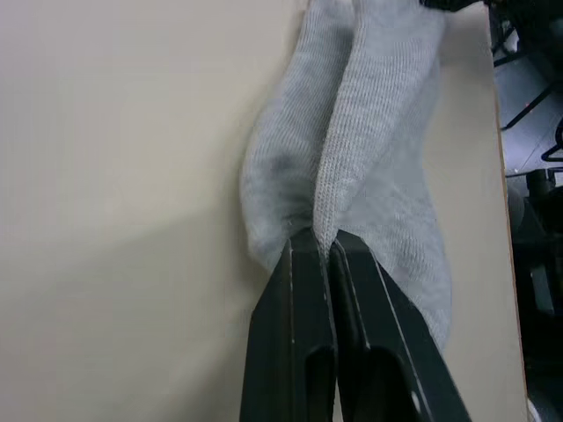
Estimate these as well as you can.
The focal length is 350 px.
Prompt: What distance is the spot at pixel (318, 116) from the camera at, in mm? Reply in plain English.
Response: Along the camera's viewing axis, the spot at pixel (318, 116) is 111 mm out.

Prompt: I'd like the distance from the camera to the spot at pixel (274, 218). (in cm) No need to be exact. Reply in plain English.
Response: In this image, the depth of the spot at pixel (274, 218) is roughly 9 cm.

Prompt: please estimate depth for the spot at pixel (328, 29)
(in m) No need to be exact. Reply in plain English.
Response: The camera sees the spot at pixel (328, 29) at a depth of 0.14 m.

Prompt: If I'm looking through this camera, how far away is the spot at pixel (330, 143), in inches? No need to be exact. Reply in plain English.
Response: The depth of the spot at pixel (330, 143) is 4 in.

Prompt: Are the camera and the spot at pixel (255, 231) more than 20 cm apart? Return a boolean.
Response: False

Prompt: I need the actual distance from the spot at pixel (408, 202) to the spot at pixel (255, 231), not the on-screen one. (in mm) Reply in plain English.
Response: The Euclidean distance from the spot at pixel (408, 202) to the spot at pixel (255, 231) measures 57 mm.

